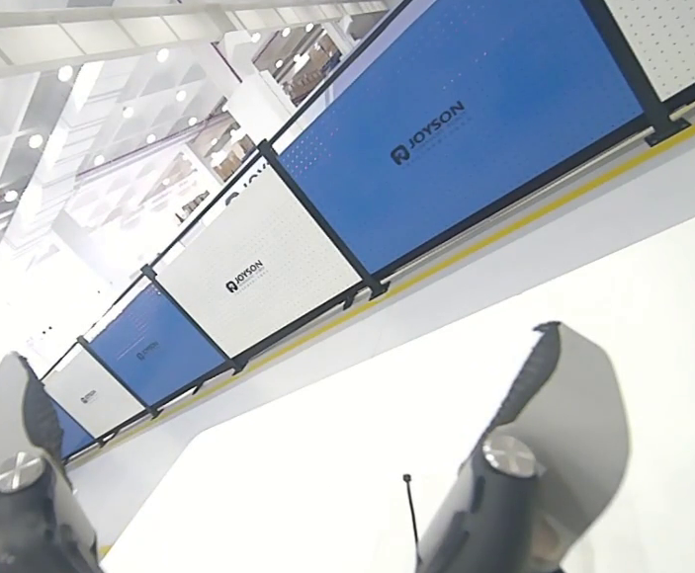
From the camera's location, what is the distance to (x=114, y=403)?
3785 millimetres

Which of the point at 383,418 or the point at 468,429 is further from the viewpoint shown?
the point at 383,418

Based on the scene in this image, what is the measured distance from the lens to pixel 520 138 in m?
2.279

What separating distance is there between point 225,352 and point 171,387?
28.79 inches

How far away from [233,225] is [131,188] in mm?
5851

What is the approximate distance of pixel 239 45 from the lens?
8820 mm

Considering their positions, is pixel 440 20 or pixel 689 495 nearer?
pixel 689 495

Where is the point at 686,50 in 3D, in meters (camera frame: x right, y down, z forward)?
(1.143, -0.794, 1.870)

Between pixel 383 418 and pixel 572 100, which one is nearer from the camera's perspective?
pixel 383 418

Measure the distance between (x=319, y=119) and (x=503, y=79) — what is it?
83.4cm

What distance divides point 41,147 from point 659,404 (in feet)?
30.268

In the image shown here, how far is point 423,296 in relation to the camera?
231.1 cm

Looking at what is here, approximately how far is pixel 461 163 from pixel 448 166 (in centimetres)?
5.9

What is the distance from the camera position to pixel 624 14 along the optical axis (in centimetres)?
188.4

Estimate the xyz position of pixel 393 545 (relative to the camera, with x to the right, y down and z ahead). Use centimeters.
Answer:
(3.4, 18.9, 31.3)

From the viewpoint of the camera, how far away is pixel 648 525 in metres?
0.239

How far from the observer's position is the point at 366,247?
268.9 centimetres

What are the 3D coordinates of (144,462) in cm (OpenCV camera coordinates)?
(-143.7, 127.2, 288.2)

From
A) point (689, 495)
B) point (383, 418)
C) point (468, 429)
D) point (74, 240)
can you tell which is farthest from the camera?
point (74, 240)

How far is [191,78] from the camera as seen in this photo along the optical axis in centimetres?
849.7

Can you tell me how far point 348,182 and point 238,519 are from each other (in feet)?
7.277

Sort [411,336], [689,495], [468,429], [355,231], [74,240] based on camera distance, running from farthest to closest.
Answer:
[74,240], [355,231], [411,336], [468,429], [689,495]

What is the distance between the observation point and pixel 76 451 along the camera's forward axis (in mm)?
4331
